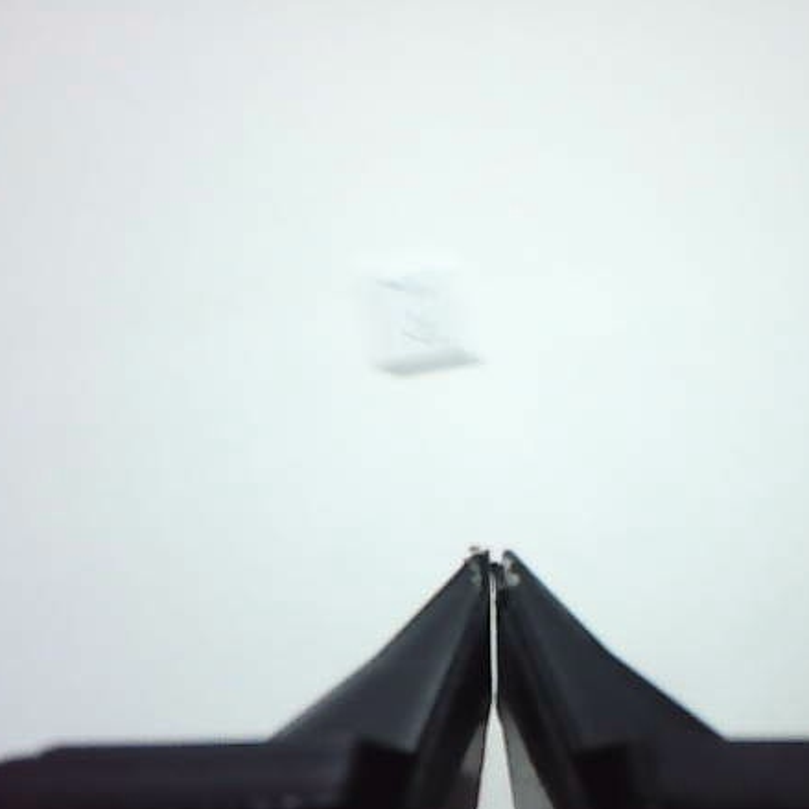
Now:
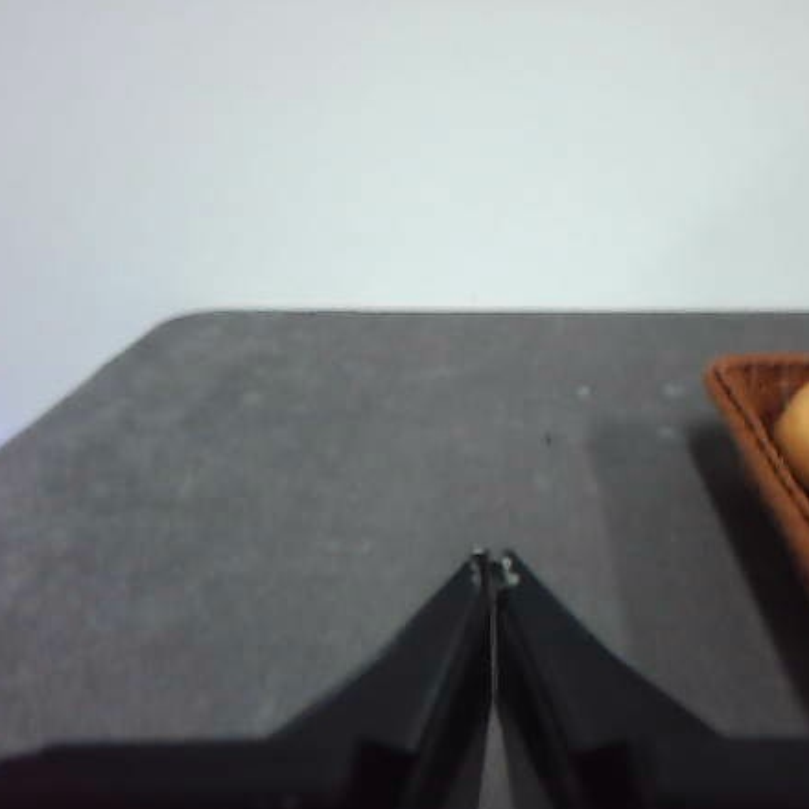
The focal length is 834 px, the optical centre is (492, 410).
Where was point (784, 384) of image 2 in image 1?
out of view
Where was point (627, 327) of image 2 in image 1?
out of view
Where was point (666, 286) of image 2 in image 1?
hidden
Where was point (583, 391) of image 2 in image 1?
out of view
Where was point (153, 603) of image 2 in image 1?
out of view
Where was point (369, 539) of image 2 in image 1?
out of view
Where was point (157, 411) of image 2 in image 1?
out of view
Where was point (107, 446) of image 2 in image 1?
out of view
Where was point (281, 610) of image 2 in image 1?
out of view
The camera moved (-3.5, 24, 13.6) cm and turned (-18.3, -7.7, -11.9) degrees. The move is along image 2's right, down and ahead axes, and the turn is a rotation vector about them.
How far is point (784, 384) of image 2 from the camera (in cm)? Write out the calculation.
Same point in image 1: out of view, so can't triangulate
Estimated depth ≈ 47.9 cm
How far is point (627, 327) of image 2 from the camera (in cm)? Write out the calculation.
Same point in image 1: out of view, so can't triangulate
Estimated depth ≈ 71.7 cm
